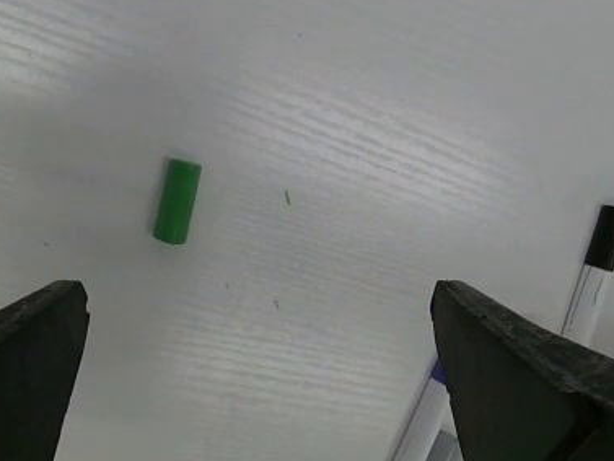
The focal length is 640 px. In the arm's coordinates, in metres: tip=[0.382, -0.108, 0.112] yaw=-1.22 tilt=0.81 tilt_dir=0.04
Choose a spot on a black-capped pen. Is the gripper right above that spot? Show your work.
Black-capped pen: pixel (600, 264)
Spot straight below the gripper: (191, 234)
Error right in the image ≈ 0.190 m
Error up in the image ≈ -0.024 m
Image right, in the arm's axes = (cos(yaw), sin(yaw)) = (cos(-1.22), sin(-1.22)) = (0.344, -0.939)
Image up, in the arm's axes = (-sin(yaw), cos(yaw)) = (0.939, 0.344)
Move = error right × image right + error up × image up = 0.190 × (0.344, -0.939) + (-0.024) × (0.939, 0.344) = (0.043, -0.187) m
Goal = tip + move = (0.382, -0.108) + (0.043, -0.187) = (0.425, -0.295) m
Distance to move = √(0.043² + (-0.187)²) = 0.192 m
Lined up (within 0.02 m)? 0.192 ≥ 0.02, so no
